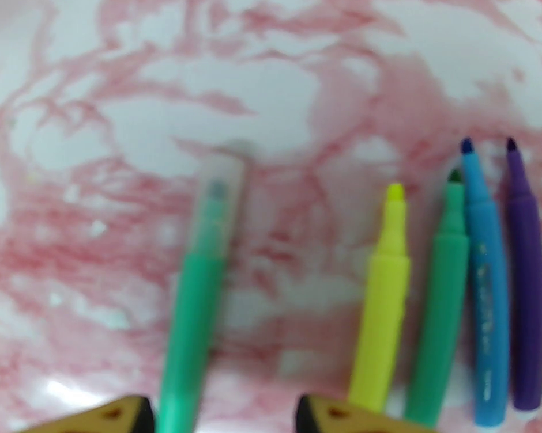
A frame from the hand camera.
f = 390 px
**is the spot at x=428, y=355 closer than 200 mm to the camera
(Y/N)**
Y

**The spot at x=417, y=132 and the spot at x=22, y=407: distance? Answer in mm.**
Around 214 mm

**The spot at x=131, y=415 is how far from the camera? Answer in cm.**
Around 7.2 cm

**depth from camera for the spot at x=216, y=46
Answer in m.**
Around 0.149 m

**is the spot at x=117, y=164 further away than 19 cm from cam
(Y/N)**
N

